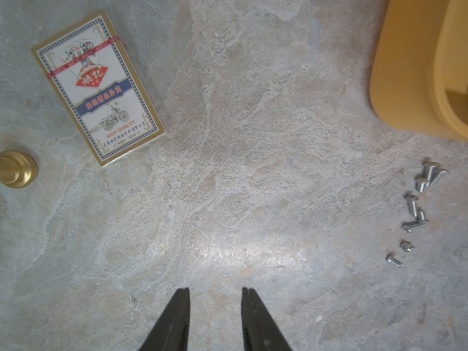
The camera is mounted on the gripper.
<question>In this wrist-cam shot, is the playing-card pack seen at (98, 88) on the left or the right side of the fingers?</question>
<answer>left</answer>
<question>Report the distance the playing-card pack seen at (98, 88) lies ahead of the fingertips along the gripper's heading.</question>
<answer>9.4 centimetres</answer>
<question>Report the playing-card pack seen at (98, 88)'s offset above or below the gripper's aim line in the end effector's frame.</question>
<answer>up: 8.0 centimetres</answer>
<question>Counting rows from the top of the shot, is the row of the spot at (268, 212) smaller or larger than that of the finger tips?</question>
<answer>smaller</answer>
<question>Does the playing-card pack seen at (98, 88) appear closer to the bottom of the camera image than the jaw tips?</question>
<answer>no</answer>
